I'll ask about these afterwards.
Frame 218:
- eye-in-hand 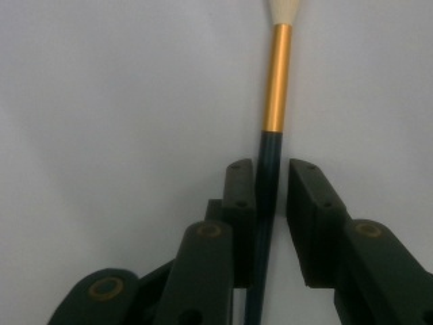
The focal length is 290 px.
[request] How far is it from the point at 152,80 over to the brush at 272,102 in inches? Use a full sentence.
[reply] In the real scene, the point at 152,80 and the brush at 272,102 are separated by 1.8 in, point to point.
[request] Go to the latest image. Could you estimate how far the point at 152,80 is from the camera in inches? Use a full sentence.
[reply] The point at 152,80 lies at roughly 4.2 in from the camera.
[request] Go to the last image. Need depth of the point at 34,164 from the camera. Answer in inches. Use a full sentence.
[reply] The estimated depth of the point at 34,164 from the camera is 4.5 in.
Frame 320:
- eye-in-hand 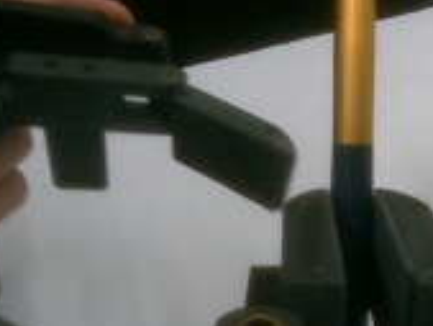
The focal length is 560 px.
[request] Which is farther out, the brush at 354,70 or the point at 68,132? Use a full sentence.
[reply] Measured from the camera, the farther of the brush at 354,70 and the point at 68,132 is the point at 68,132.
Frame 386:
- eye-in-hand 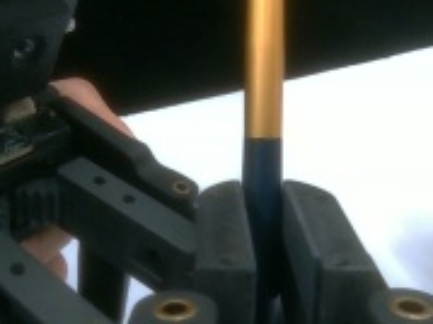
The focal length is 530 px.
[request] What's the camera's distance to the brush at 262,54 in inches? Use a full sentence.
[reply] The estimated depth of the brush at 262,54 from the camera is 3.3 in.
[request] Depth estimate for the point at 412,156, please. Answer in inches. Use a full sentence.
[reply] In camera coordinates, the point at 412,156 has a depth of 14.8 in.
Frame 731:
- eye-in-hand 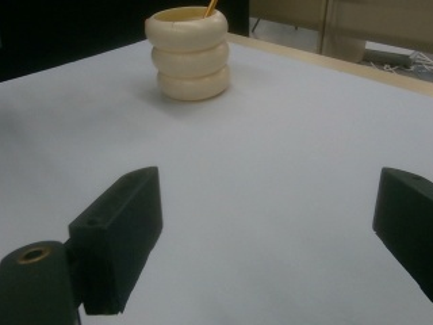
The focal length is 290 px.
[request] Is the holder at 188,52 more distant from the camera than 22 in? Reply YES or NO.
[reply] NO.
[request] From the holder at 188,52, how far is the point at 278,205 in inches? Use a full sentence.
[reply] The holder at 188,52 and the point at 278,205 sit about 8.4 in from each other.
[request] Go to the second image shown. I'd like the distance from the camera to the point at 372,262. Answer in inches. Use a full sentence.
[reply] The point at 372,262 lies at roughly 3.3 in from the camera.
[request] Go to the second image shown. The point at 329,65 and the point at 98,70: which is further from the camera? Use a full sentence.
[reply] Of the two, the point at 329,65 and the point at 98,70, the farther is the point at 329,65.
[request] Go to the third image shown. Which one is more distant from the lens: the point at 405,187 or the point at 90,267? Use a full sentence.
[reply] Comparing how far the point at 405,187 and the point at 90,267 are from the camera, the farther is the point at 405,187.
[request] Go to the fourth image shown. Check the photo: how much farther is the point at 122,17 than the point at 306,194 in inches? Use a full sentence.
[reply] The point at 122,17 sits deeper in the scene than the point at 306,194, by 28.1 in.
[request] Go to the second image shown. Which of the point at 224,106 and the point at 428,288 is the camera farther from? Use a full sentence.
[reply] For the point at 224,106 versus the point at 428,288, the deeper object is the point at 224,106.
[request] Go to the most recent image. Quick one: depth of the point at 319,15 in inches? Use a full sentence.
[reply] The point at 319,15 is at a depth of 64.1 in.
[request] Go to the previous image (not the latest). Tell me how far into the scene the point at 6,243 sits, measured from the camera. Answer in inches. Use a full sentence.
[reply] From where the picture was taken, the point at 6,243 is about 4.6 in away.
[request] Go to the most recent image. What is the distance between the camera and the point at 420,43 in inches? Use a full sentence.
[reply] The point at 420,43 lies at roughly 52.1 in from the camera.
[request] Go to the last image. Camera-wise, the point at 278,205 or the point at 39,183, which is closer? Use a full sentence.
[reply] When the point at 278,205 and the point at 39,183 are compared by distance to the camera, the closer is the point at 278,205.
